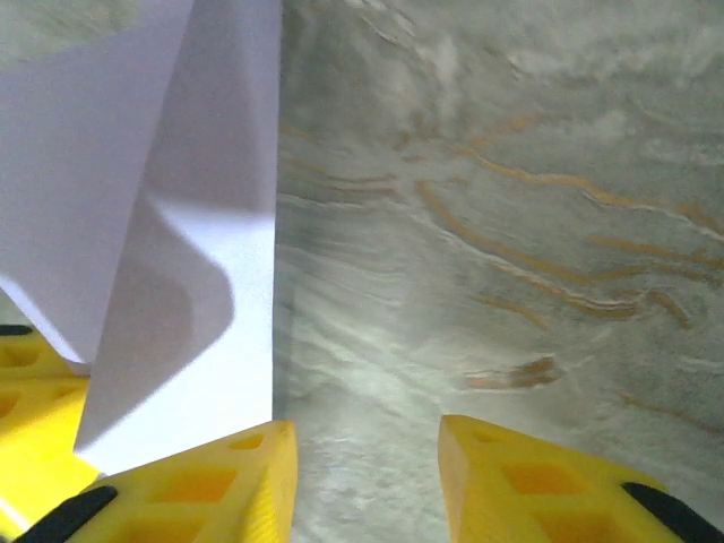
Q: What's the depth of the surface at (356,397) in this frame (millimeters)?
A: It's roughly 137 millimeters from the lens.
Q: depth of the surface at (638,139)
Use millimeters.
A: It's about 76 millimeters away.
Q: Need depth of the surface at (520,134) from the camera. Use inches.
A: It's 3.5 inches away.
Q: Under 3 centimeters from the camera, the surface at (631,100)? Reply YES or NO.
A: NO
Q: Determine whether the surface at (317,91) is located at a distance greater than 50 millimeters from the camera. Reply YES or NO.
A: YES
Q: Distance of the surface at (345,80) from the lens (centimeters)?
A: Around 11.3 centimeters.
